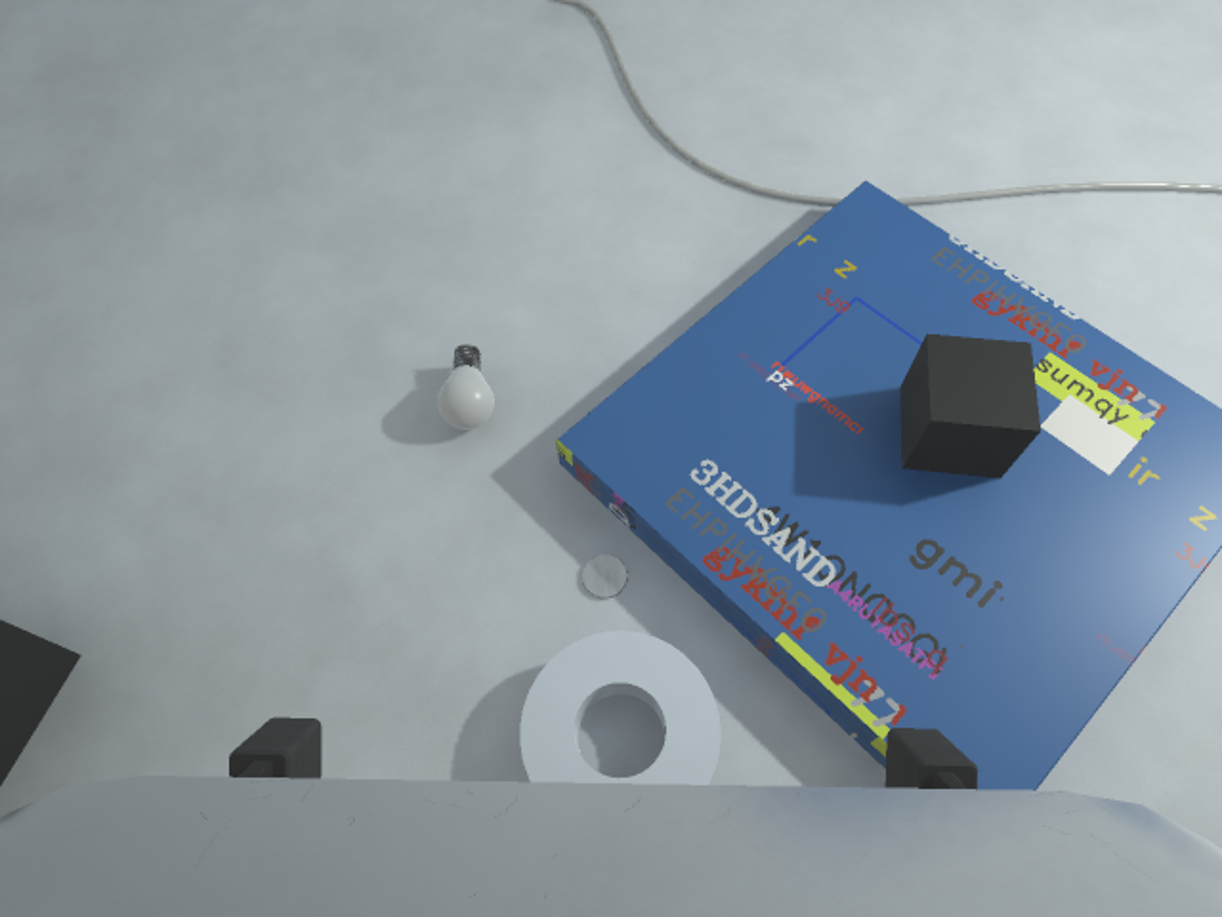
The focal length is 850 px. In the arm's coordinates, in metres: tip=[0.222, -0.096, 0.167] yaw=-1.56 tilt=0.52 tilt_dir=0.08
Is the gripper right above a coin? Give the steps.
Coin: at (604, 575)
Spot straight below the gripper: (620, 824)
Gap right in the picture ~ -0.007 m
Gap up in the picture ~ 0.092 m
Picture right, in the arm's axes = (cos(yaw), sin(yaw)) = (cos(-1.56), sin(-1.56)) = (0.011, -1.000)
Picture up, in the arm's axes = (-sin(yaw), cos(yaw)) = (1.000, 0.011)
Move = gap right * picture right + gap up * picture up = -0.007 * (0.011, -1.000) + 0.092 * (1.000, 0.011) = (0.092, 0.008) m
Target = tip + move = (0.222, -0.096) + (0.092, 0.008) = (0.314, -0.088) m
Length of the move = sqrt(0.092**2 + 0.008**2) = 0.092 m
Lined up (within 0.02 m)? 0.092 >= 0.02, so no
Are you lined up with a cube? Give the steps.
Cube: at (969, 405)
Spot straight below the gripper: (620, 824)
Gap right in the picture ~ 0.124 m
Gap up in the picture ~ 0.136 m
Picture right, in the arm's axes = (cos(yaw), sin(yaw)) = (cos(-1.56), sin(-1.56)) = (0.011, -1.000)
Picture up, in the arm's axes = (-sin(yaw), cos(yaw)) = (1.000, 0.011)
Move = gap right * picture right + gap up * picture up = 0.124 * (0.011, -1.000) + 0.136 * (1.000, 0.011) = (0.137, -0.123) m
Target = tip + move = (0.222, -0.096) + (0.137, -0.123) = (0.359, -0.219) m
Length of the move = sqrt(0.137**2 + (-0.123)**2) = 0.184 m
Lined up (within 0.02 m)? 0.184 >= 0.02, so no
